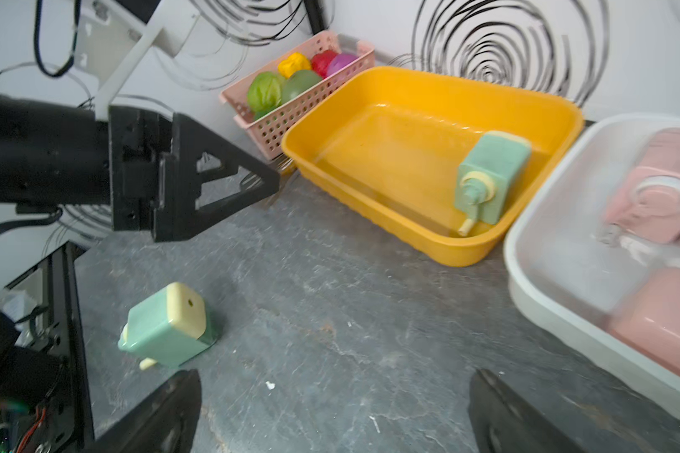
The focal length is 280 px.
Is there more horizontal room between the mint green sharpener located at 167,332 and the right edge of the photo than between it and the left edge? yes
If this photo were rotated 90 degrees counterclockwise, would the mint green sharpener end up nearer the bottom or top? bottom
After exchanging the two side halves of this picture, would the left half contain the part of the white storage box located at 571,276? yes
